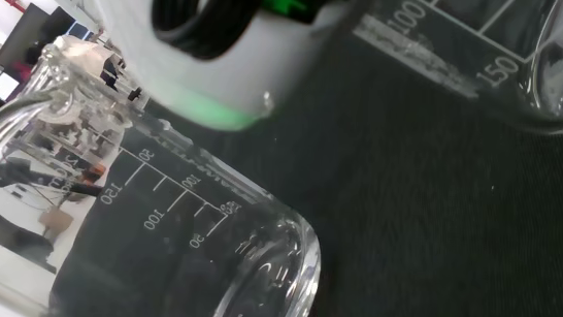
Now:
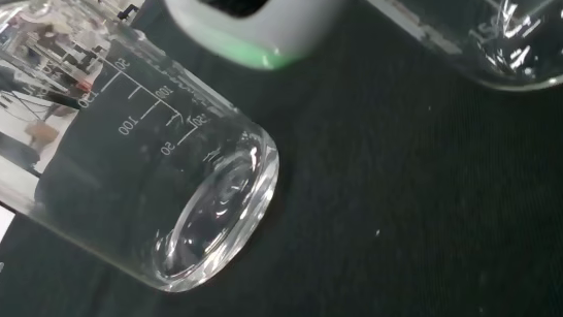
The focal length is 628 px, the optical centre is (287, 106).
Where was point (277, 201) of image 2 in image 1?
[324, 296]
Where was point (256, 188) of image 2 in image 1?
[297, 281]
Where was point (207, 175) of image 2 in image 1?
[241, 268]
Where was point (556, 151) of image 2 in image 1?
out of view
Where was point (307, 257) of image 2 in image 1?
out of view
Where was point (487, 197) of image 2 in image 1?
out of view
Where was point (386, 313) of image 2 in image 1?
out of view
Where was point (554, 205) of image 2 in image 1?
out of view
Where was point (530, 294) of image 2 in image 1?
out of view
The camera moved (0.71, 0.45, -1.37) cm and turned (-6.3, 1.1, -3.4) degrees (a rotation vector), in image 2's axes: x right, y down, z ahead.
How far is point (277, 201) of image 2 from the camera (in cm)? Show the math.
In image 1: (324, 296)
Lens distortion: small
Without the rotation = (324, 296) rotated by (6.3, -1.1, 3.4) degrees = (302, 224)
Disparity in x = 302 - 277 = 25 px
Pixels from centre = 302 - 287 = 15 px
Depth = (focal length * move right - pixels from centre * move ahead) / disparity = (628 * 0.71 - 15 * (-1.37)) / 25 = (445.88 - (-20.55)) / 25 = 466.43 / 25 = 18.7 cm
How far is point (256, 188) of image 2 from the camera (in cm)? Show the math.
In image 1: (297, 281)
Lens distortion: small
Without the rotation = (297, 281) rotated by (6.3, -1.1, 3.4) degrees = (277, 208)
Disparity in x = 277 - 256 = 21 px
Pixels from centre = 277 - 287 = -10 px
Depth = (focal length * move right - pixels from centre * move ahead) / disparity = (628 * 0.71 - (-10) * (-1.37)) / 21 = (445.88 - 13.7) / 21 = 432.18 / 21 = 20.6 cm
